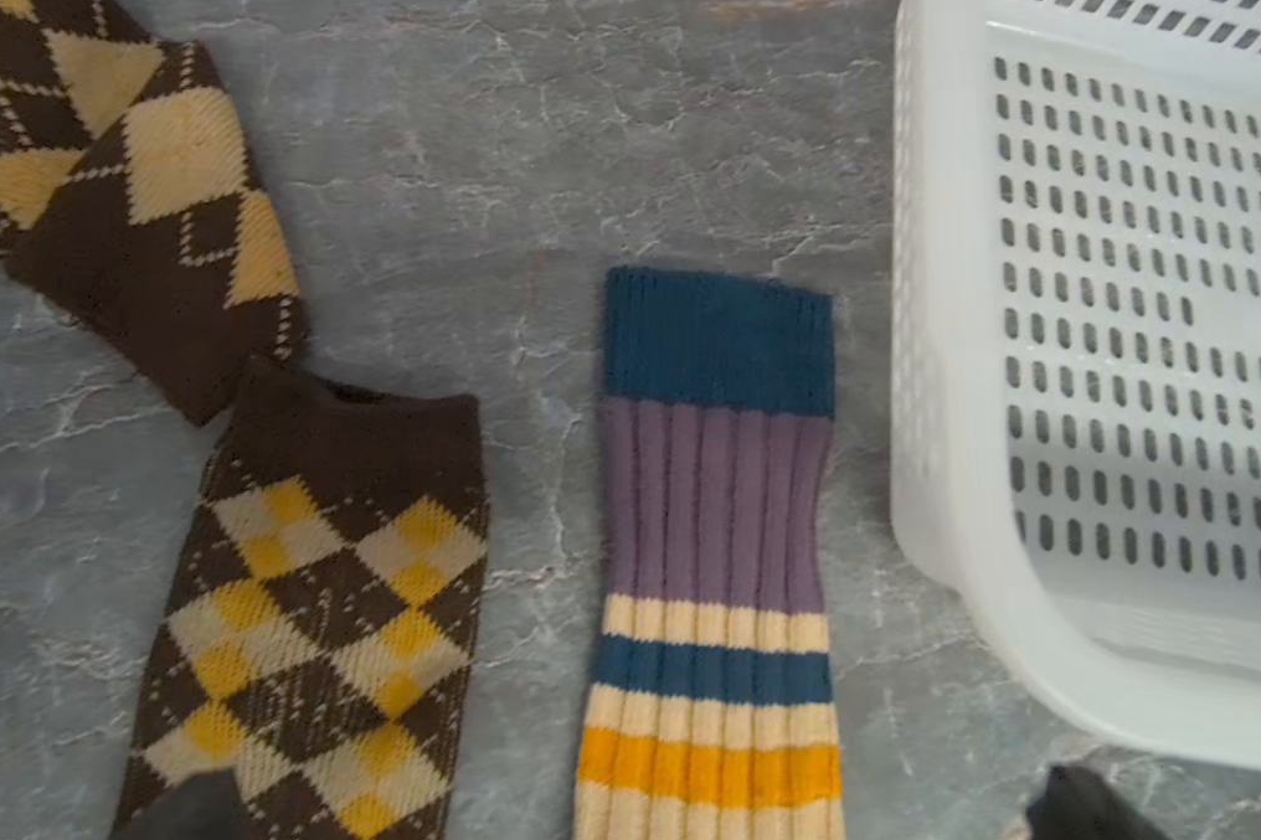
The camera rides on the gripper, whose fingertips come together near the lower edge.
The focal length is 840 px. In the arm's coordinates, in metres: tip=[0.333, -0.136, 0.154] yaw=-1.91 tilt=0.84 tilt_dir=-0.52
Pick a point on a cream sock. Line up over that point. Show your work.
Cream sock: pixel (704, 777)
Going straight down, the gripper lands at: (516, 742)
Offset right in the image ≈ 0.049 m
Offset up in the image ≈ -0.008 m
Image right, in the arm's axes = (cos(yaw), sin(yaw)) = (cos(-1.91), sin(-1.91)) = (-0.333, -0.943)
Image up, in the arm's axes = (-sin(yaw), cos(yaw)) = (0.943, -0.333)
Move = offset right × image right + offset up × image up = 0.049 × (-0.333, -0.943) + (-0.008) × (0.943, -0.333) = (-0.024, -0.044) m
Goal = tip + move = (0.333, -0.136) + (-0.024, -0.044) = (0.309, -0.180) m
Length of the move = √((-0.024)² + (-0.044)²) = 0.050 m
Lined up before the move (within 0.02 m)? 0.050 ≥ 0.02, so no
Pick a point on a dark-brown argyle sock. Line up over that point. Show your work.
Dark-brown argyle sock: pixel (319, 709)
Going straight down, the gripper lands at: (516, 742)
Offset right in the image ≈ -0.051 m
Offset up in the image ≈ 0.009 m
Image right, in the arm's axes = (cos(yaw), sin(yaw)) = (cos(-1.91), sin(-1.91)) = (-0.333, -0.943)
Image up, in the arm's axes = (-sin(yaw), cos(yaw)) = (0.943, -0.333)
Move = offset right × image right + offset up × image up = -0.051 × (-0.333, -0.943) + 0.009 × (0.943, -0.333) = (0.025, 0.045) m
Goal = tip + move = (0.333, -0.136) + (0.025, 0.045) = (0.358, -0.091) m
Length of the move = √(0.025² + 0.045²) = 0.051 m
Lined up before the move (within 0.02 m)? 0.051 ≥ 0.02, so no
